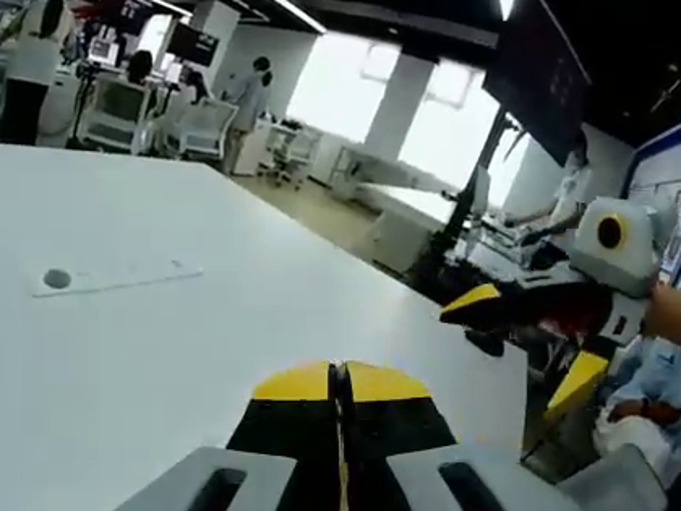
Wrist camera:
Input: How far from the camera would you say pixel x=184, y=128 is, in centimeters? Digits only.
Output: 264.8
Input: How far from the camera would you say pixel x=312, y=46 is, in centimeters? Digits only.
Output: 507.5
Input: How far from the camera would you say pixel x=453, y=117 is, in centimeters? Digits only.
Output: 448.5
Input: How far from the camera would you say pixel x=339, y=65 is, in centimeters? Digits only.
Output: 504.9
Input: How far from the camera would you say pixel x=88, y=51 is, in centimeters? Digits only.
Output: 205.6
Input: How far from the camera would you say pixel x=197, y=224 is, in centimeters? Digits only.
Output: 69.2
